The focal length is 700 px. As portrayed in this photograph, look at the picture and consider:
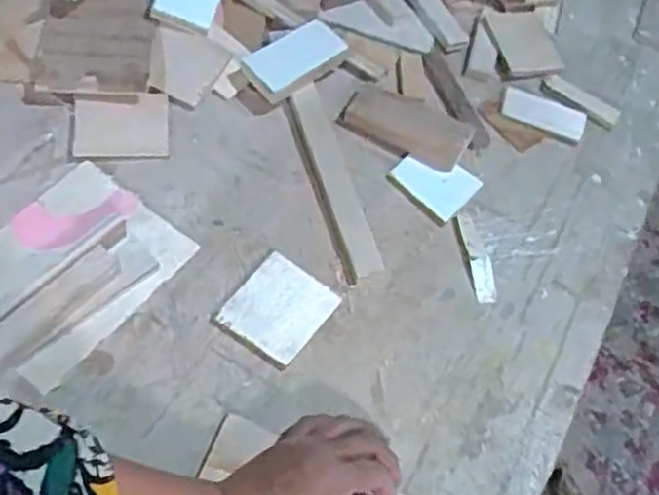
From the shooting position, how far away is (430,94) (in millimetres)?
738

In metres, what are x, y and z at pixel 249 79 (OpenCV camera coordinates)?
(-0.080, -0.167, 0.700)

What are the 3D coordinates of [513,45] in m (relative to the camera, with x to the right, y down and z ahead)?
(0.205, -0.226, 0.786)

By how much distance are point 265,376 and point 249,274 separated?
0.09m

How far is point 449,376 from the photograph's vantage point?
58.6cm

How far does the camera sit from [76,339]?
55.2 cm

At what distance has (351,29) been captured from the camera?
0.77 meters

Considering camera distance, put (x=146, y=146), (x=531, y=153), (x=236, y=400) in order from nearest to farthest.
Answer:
(x=236, y=400)
(x=146, y=146)
(x=531, y=153)

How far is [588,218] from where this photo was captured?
27.12 inches

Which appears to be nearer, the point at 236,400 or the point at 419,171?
the point at 236,400

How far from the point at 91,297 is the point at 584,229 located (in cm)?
45.7

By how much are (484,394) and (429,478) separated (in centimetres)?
8.8

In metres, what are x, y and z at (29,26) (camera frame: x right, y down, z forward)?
(-0.292, -0.215, 0.686)

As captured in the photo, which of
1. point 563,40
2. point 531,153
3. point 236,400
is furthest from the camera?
point 563,40

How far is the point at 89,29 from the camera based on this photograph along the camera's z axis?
2.234ft

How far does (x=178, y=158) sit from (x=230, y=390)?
22.6cm

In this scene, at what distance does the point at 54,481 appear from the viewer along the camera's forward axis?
0.36m

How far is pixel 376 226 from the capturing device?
0.65m

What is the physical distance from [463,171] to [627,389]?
752 mm

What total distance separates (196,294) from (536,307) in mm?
302

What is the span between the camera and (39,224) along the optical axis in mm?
598

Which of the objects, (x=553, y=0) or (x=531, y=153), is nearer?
(x=531, y=153)

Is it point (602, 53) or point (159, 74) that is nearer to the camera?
point (159, 74)
